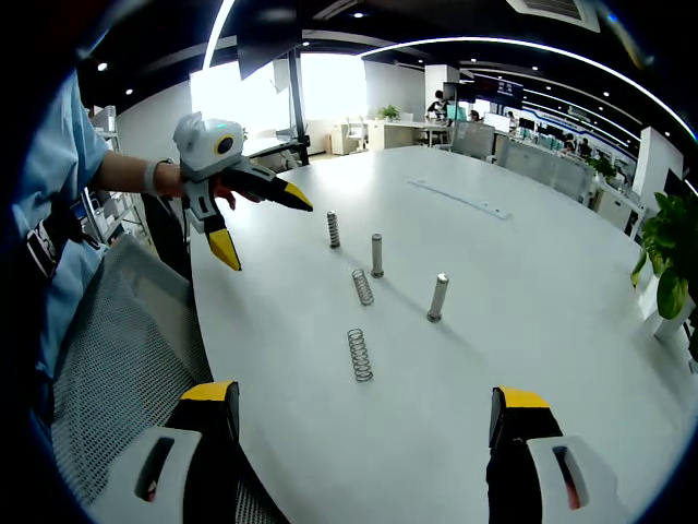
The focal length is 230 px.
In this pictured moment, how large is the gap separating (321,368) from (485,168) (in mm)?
957

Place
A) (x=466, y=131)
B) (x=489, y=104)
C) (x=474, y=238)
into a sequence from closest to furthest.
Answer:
1. (x=474, y=238)
2. (x=466, y=131)
3. (x=489, y=104)

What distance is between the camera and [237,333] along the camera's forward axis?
0.789ft

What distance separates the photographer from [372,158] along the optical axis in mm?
843

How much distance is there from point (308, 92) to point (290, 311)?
4.765 metres

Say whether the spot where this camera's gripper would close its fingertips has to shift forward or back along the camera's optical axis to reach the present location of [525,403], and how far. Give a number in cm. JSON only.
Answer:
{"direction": "back", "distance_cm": 2.8}

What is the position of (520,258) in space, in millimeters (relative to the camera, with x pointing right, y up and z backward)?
(273, 35, -322)

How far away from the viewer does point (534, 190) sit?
0.618 metres

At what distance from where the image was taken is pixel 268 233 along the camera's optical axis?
416mm

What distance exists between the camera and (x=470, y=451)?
0.135 metres

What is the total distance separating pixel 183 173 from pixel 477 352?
39.4 centimetres

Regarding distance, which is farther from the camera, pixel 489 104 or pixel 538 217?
pixel 489 104

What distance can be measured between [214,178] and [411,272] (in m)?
0.290

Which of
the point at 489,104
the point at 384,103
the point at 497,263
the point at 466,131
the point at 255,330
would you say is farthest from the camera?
the point at 384,103

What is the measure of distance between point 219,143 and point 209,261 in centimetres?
24.1

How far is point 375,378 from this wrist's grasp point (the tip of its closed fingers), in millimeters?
80

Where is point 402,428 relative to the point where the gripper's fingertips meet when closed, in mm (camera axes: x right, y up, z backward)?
(32, -62, -35)

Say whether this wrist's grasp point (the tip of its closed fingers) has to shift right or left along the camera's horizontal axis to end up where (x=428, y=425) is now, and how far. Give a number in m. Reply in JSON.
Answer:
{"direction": "right", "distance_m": 0.053}

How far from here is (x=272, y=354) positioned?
220mm

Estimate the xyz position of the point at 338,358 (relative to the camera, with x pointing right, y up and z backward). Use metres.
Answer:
(-0.021, -0.078, -0.217)

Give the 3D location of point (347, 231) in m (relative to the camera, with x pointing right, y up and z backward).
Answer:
(-0.022, 0.081, -0.398)

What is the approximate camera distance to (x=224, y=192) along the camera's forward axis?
0.282m

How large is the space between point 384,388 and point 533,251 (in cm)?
36.1

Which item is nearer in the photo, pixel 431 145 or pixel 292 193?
pixel 292 193

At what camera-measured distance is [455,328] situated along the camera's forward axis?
234 mm

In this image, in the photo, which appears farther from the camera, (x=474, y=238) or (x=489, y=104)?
(x=489, y=104)

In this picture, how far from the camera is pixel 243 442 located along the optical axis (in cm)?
14.7
